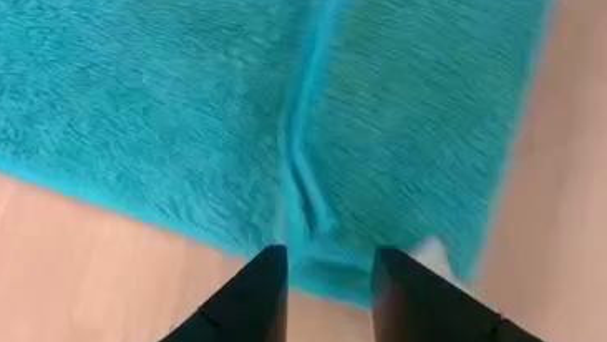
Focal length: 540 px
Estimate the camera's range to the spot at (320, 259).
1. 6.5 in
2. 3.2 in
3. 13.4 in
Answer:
1. 6.5 in
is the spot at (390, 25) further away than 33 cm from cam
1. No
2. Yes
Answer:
1. No
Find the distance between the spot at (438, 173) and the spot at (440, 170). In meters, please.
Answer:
0.001 m
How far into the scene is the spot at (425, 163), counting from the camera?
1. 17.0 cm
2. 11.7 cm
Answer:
1. 17.0 cm
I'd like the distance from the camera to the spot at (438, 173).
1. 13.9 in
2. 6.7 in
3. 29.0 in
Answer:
2. 6.7 in
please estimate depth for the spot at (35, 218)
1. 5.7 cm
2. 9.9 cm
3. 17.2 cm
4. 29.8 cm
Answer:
3. 17.2 cm
